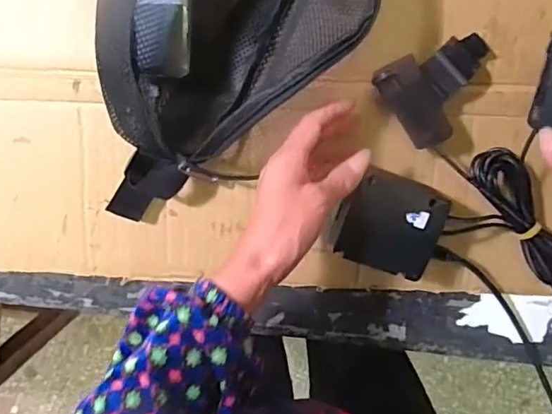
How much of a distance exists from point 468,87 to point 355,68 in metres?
0.098

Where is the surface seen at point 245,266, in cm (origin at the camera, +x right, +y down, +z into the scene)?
(-2.0, 3.6, 35.0)

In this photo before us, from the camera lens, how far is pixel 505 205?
17.53 inches

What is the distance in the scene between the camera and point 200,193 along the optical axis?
482mm

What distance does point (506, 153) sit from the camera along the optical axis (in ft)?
1.462

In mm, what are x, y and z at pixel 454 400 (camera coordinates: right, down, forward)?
(451, 476, 1409)

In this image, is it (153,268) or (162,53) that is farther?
(153,268)

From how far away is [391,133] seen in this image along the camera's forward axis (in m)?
0.453

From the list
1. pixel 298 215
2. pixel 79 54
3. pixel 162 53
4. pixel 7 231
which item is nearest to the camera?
pixel 298 215

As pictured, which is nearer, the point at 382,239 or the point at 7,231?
the point at 382,239

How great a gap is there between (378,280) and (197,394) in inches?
8.58

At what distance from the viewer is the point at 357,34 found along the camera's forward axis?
13.87 inches

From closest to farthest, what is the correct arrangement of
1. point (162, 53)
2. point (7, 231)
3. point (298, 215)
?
1. point (298, 215)
2. point (162, 53)
3. point (7, 231)

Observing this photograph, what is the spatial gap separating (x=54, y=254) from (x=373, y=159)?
1.026 ft

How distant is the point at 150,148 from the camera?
1.391 ft

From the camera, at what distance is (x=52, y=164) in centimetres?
48.6

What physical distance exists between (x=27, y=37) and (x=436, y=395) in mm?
1299

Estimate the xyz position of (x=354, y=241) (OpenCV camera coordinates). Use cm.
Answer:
(6.2, 2.5, 42.2)

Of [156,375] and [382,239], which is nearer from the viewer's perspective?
[156,375]

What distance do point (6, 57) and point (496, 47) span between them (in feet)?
1.427

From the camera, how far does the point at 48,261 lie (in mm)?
516

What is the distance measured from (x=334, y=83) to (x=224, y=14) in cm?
11.3

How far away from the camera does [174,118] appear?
0.455 meters
